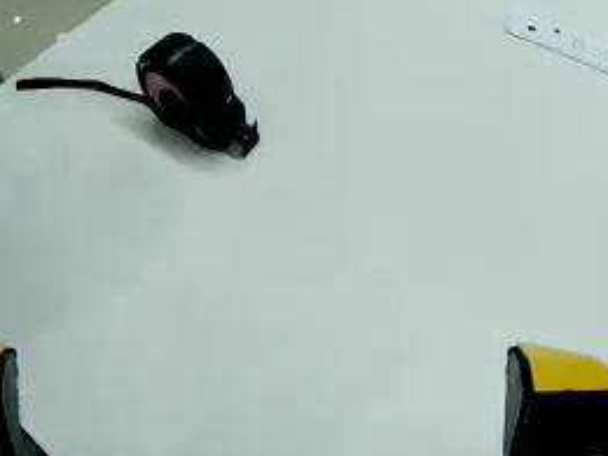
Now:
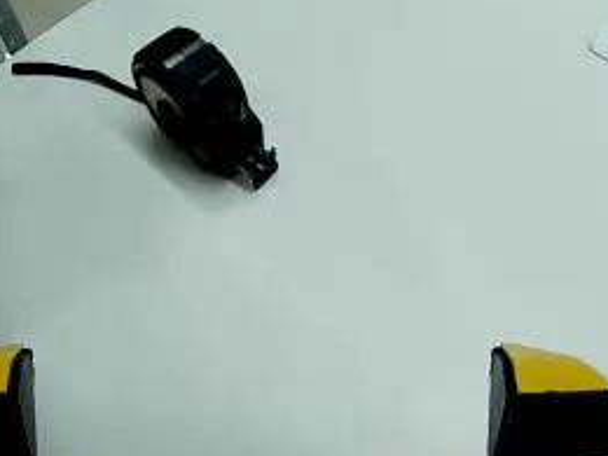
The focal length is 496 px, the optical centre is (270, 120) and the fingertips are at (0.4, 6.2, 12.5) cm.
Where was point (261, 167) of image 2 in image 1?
[246, 138]
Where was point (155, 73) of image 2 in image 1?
[159, 68]
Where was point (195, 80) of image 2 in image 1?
[193, 71]
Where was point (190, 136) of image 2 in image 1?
[189, 120]
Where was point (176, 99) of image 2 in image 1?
[179, 88]
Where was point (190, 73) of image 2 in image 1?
[189, 66]
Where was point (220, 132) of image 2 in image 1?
[215, 112]
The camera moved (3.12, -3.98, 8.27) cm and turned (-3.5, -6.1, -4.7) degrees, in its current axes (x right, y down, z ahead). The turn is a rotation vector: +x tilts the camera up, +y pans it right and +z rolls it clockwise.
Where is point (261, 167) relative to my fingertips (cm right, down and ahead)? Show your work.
Same point in image 1: (246, 138)
Lens distortion: small
Without the rotation = (246, 138) rotated by (3.5, 6.1, 4.7) degrees = (299, 108)
Shift in y = 108 - 167 = -59 px
Pixels from centre = 108 - 120 = -12 px
Depth = (focal length · move down - pixels from centre · move ahead) / shift = (496 · (-3.98) - (-12) · 8.27) / (-59) = (-1974.08 - (-99.24)) / (-59) = -1874.84 / (-59) = 31.8 cm
Right of the camera = (x - centre x) · depth / focal length = (261 - 270) · 31.8 / 496 = -0.6 cm
Down from the camera = (y - centre y) · depth / focal length = (167 - 120) · 31.8 / 496 = 3.0 cm
Offset = (right, down, depth) - fingertips = (-0.6, 3.0, 31.8) - (0.4, 6.2, 12.5) = (-1.0, -3.2, 19.3) cm
Between the fingers? no
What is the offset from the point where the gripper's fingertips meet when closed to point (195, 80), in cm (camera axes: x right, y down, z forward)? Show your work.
Same point in image 1: (193, 71)
Lens distortion: small
Without the rotation = (193, 71) rotated by (3.5, 6.1, 4.7) degrees = (251, 37)
Shift in x = 251 - 195 = 56 px
Pixels from centre = 251 - 270 = -19 px
Depth = (focal length · move right - pixels from centre · move ahead) / shift = (496 · 3.12 - (-19) · 8.27) / 56 = (1547.52 - (-157.13)) / 56 = 1704.65 / 56 = 30.4 cm
Right of the camera = (x - centre x) · depth / focal length = (195 - 270) · 30.4 / 496 = -4.6 cm
Down from the camera = (y - centre y) · depth / focal length = (80 - 120) · 30.4 / 496 = -2.5 cm
Offset = (right, down, depth) - fingertips = (-4.6, -2.5, 30.4) - (0.4, 6.2, 12.5) = (-5.0, -8.7, 17.9) cm
Between the fingers? no
